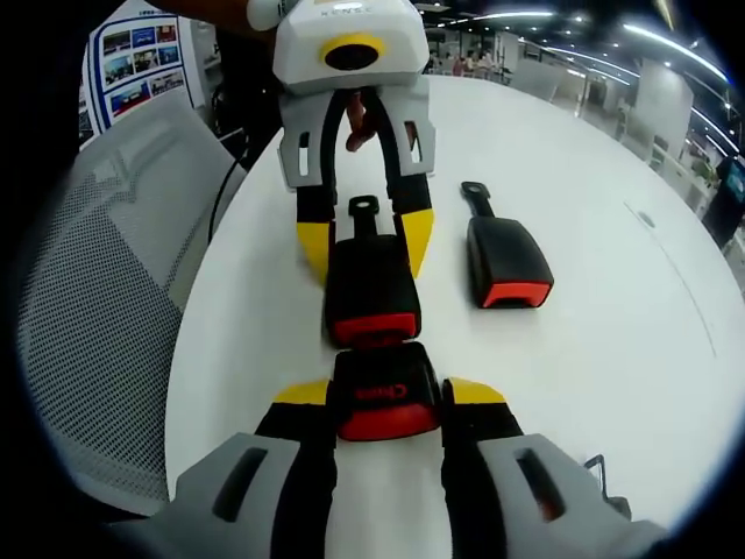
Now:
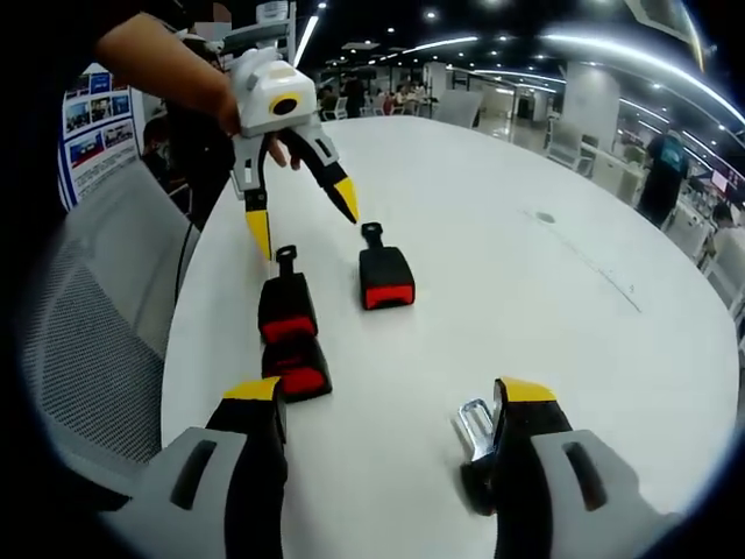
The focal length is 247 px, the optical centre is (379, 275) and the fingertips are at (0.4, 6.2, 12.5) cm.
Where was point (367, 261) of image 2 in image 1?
[486, 240]
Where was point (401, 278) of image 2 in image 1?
[536, 274]
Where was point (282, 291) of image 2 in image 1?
[367, 272]
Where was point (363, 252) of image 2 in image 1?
[474, 221]
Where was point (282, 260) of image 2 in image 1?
[357, 213]
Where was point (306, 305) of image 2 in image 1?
[408, 296]
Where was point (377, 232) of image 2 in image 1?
[483, 195]
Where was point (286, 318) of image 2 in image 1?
[375, 313]
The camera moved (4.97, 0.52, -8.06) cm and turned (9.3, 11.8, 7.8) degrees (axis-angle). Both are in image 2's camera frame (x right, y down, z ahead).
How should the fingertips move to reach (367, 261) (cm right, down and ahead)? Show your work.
In image 1: (486, 240)
Lens distortion: too large to triangulate
Depth ≈ 25.1 cm
Right of the camera = (x − centre x) × depth / focal length = (367 − 379) × 25.1 / 247 = -1.2 cm
Down from the camera = (y − centre y) × depth / focal length = (261 − 275) × 25.1 / 247 = -1.4 cm
Offset = (right, down, depth) − fingertips = (-1.2, -1.4, 25.1) − (0.4, 6.2, 12.5) = (-1.6, -7.6, 12.6) cm
If I closed now, would that point be between the fingertips? no
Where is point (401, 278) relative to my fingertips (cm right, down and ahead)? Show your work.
In image 1: (536, 274)
Lens distortion: too large to triangulate
Depth ≈ 22.8 cm
Right of the camera = (x − centre x) × depth / focal length = (401 − 379) × 22.8 / 247 = 2.0 cm
Down from the camera = (y − centre y) × depth / focal length = (278 − 275) × 22.8 / 247 = 0.3 cm
Offset = (right, down, depth) − fingertips = (2.0, 0.3, 22.8) − (0.4, 6.2, 12.5) = (1.6, -5.9, 10.3) cm
If I closed now, would that point be between the fingertips? no
